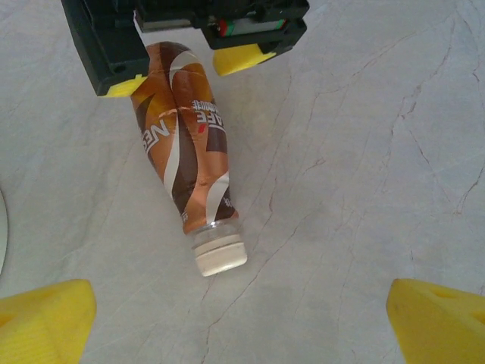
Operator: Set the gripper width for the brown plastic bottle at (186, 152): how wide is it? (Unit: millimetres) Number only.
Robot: 52
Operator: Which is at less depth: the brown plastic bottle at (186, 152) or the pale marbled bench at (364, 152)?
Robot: brown plastic bottle
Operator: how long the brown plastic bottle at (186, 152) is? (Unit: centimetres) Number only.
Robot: 16.2
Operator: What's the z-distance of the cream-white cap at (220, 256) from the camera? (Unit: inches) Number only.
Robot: 7.3
